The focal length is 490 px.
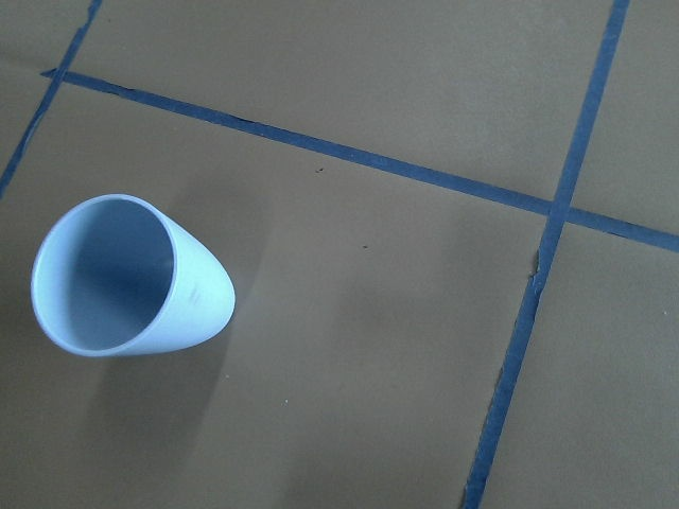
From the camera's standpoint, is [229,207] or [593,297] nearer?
[593,297]

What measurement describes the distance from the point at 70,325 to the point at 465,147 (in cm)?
25.9

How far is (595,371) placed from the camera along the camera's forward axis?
0.933ft

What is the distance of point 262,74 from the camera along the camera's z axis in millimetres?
370

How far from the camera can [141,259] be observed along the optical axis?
30.5 centimetres

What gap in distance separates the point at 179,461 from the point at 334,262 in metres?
0.16

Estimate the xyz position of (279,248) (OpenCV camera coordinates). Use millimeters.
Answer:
(-42, -3, 334)

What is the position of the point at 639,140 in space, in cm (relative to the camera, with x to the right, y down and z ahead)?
(19.0, -7.2, 31.1)

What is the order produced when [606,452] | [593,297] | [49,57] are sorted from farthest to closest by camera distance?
[49,57] → [593,297] → [606,452]

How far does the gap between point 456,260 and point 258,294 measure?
0.13 meters

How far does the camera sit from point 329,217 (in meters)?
0.33

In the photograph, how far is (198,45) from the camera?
0.39 metres

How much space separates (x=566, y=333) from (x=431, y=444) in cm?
10.4

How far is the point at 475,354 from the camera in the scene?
29.8 centimetres

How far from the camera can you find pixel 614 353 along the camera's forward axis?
285 mm

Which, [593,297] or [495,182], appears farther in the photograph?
[495,182]

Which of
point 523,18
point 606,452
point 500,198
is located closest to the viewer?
point 606,452

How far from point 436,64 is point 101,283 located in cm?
26.4

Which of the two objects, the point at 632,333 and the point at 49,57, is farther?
the point at 49,57

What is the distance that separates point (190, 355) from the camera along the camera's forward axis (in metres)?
0.33

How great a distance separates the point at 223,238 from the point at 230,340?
0.235 feet

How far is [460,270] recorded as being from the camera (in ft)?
1.02

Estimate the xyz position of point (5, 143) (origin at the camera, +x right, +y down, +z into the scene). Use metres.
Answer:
(-0.270, -0.088, 0.394)
